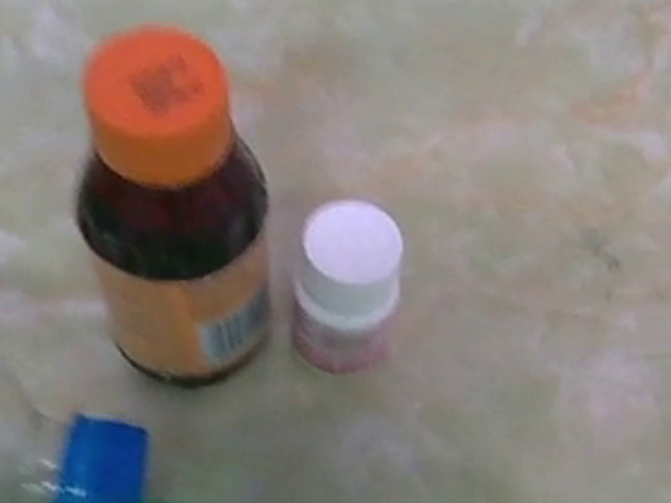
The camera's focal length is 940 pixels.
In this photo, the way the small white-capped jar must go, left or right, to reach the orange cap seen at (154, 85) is left.
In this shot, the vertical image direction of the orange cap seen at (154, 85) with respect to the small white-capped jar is up.
